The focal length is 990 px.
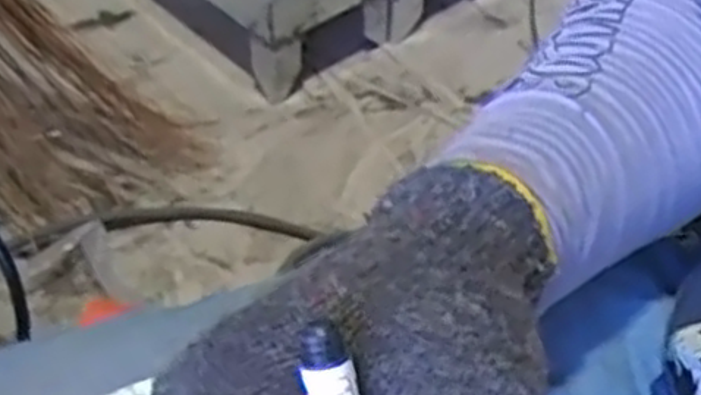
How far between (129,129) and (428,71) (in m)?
0.420

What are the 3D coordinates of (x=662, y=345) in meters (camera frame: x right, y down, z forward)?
(0.118, 0.056, 0.366)

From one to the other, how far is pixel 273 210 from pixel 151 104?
0.266m

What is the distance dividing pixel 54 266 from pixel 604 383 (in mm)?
893

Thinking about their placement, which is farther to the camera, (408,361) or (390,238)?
(390,238)

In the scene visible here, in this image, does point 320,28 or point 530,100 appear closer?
point 530,100

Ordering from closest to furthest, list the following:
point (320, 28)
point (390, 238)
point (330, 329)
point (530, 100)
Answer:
1. point (330, 329)
2. point (390, 238)
3. point (530, 100)
4. point (320, 28)

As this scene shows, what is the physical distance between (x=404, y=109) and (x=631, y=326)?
99.8cm

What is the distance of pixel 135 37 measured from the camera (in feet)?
4.813

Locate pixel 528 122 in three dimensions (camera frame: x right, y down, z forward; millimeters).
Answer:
(57, -24, 314)

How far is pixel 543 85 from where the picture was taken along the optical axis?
0.338 metres

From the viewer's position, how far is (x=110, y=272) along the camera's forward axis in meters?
1.124

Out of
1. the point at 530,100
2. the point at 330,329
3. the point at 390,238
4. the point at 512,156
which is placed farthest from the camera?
the point at 530,100

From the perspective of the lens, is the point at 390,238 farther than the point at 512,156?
No

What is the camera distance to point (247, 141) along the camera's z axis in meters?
1.308

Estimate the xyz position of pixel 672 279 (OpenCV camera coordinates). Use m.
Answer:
(0.129, 0.033, 0.387)

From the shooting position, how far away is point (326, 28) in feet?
4.449

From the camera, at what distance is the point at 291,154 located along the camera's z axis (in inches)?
50.79

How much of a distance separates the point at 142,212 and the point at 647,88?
938 mm

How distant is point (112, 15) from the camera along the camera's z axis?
1487 millimetres

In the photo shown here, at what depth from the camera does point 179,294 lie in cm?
114.4

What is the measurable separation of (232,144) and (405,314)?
1091mm

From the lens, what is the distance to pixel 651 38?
1.150 feet
